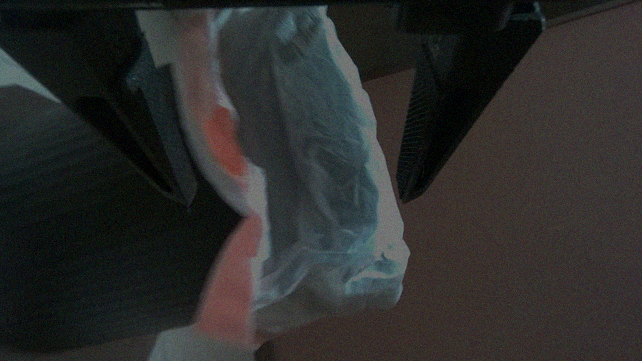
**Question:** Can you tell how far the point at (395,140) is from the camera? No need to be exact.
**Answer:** 76cm

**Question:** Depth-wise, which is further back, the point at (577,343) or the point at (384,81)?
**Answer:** The point at (384,81)

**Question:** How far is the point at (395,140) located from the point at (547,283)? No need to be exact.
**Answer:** 43cm

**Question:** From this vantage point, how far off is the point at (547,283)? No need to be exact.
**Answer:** 64cm

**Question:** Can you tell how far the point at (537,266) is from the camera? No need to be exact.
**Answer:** 64cm

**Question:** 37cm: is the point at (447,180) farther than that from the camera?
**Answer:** Yes

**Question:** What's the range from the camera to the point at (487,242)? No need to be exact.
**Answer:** 67cm

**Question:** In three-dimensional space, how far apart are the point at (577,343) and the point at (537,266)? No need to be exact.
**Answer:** 15cm

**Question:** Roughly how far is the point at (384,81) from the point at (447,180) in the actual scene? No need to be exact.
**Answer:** 28cm

